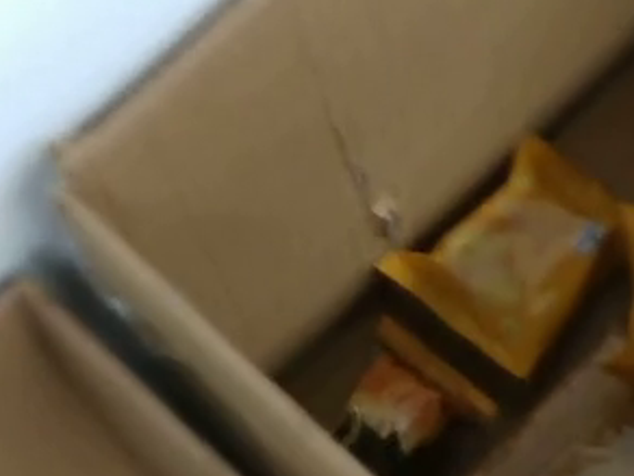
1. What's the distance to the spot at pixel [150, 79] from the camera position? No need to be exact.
Close to 38 cm.
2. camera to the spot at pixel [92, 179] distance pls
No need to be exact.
37 cm from the camera.
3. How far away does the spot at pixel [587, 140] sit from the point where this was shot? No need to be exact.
Estimated at 53 cm.
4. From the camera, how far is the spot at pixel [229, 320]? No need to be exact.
It's about 45 cm away.
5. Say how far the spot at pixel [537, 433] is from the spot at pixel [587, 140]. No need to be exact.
I'd say 13 cm.
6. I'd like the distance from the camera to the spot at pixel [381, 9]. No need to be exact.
The camera is 41 cm from the spot at pixel [381, 9].
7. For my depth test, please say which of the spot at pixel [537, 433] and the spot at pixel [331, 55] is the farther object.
The spot at pixel [537, 433] sits farther back.
